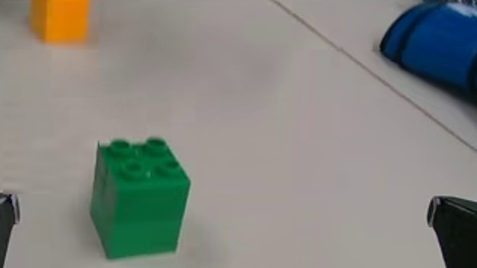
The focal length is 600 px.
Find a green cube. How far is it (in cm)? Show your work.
Position in the image: (140, 191)
Edges: (136, 143), (144, 253)
Size in the image = sqrt((144 - 136)^2 + (253 - 143)^2) = 110 px
Real size: about 4.5 cm
Depth = focal length * real size / size in the image = 600 * 4.5 / 110 = 24.5 cm
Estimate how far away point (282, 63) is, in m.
0.443
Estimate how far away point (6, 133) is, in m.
0.301
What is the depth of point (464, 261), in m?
0.091
